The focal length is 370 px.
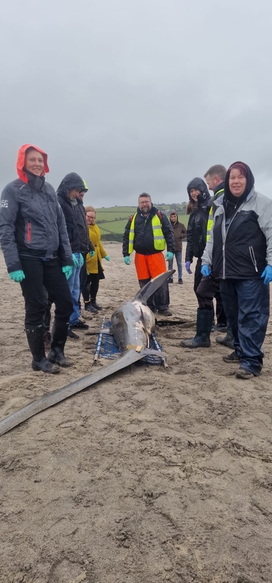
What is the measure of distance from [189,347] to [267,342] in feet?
4.12

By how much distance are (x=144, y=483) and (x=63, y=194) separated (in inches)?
189

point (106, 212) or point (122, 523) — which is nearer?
point (122, 523)

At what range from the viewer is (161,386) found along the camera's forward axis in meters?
3.81

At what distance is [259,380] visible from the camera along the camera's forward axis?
407 centimetres

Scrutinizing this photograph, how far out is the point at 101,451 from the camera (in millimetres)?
2724

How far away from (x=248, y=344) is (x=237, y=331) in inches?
25.2

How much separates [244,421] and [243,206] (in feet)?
7.91

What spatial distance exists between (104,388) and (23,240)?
6.23 feet

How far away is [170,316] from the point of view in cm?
749

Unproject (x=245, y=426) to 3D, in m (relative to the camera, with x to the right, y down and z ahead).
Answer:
(0.93, 1.15, 3.10)

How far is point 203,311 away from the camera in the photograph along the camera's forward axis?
5372 millimetres

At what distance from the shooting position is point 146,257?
7.61 m

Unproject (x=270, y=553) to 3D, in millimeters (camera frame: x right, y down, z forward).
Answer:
(701, 1369, 1891)

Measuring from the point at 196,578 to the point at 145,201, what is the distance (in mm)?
6451

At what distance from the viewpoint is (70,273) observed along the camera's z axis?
15.3ft

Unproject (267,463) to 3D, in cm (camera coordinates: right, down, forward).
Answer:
(94, 123, 260)

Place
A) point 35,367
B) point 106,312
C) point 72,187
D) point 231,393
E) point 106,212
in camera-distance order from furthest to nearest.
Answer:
point 106,212
point 106,312
point 72,187
point 35,367
point 231,393

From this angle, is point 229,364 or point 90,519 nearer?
point 90,519

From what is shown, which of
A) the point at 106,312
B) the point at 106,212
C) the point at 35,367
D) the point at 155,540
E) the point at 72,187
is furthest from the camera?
the point at 106,212

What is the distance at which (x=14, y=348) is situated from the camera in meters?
5.27

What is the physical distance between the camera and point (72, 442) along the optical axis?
9.31 feet
